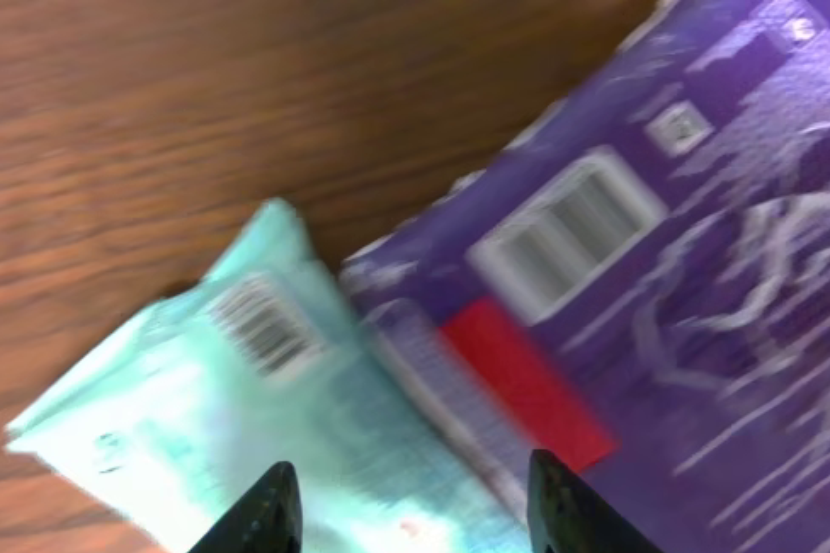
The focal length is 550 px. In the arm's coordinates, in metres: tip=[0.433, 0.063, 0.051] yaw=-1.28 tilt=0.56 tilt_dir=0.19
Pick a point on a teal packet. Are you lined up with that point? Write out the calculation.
Teal packet: pixel (237, 381)
Where the gripper would land: (391, 473)
Gap right in the picture ≈ -0.035 m
Gap up in the picture ≈ 0.021 m
Picture right, in the arm's axes = (cos(yaw), sin(yaw)) = (cos(-1.28), sin(-1.28)) = (0.287, -0.958)
Picture up, in the arm's axes = (-sin(yaw), cos(yaw)) = (0.958, 0.287)
Move = gap right * picture right + gap up * picture up = -0.035 * (0.287, -0.958) + 0.021 * (0.958, 0.287) = (0.010, 0.040) m
Goal = tip + move = (0.433, 0.063) + (0.010, 0.040) = (0.443, 0.103) m
Distance to move = sqrt(0.010^2 + 0.040^2) = 0.041 m
Lined up (within 0.02 m)? 0.041 >= 0.02, so no
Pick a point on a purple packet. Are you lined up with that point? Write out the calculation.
Purple packet: pixel (655, 308)
Where the gripper would land: (391, 473)
Gap right in the picture ≈ 0.051 m
Gap up in the picture ≈ 0.036 m
Picture right, in the arm's axes = (cos(yaw), sin(yaw)) = (cos(-1.28), sin(-1.28)) = (0.287, -0.958)
Picture up, in the arm's axes = (-sin(yaw), cos(yaw)) = (0.958, 0.287)
Move = gap right * picture right + gap up * picture up = 0.051 * (0.287, -0.958) + 0.036 * (0.958, 0.287) = (0.049, -0.039) m
Goal = tip + move = (0.433, 0.063) + (0.049, -0.039) = (0.482, 0.024) m
Distance to move = sqrt(0.049^2 + (-0.039)^2) = 0.063 m
Lined up (within 0.02 m)? 0.063 >= 0.02, so no
